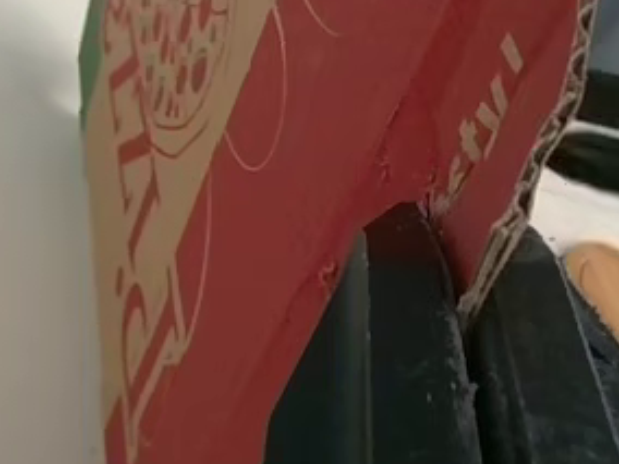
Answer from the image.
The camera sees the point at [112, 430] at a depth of 25.2 centimeters.
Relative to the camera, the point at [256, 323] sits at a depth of 14.8 centimeters.
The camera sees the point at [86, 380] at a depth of 27.9 centimeters.
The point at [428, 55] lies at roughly 10.0 centimeters from the camera.
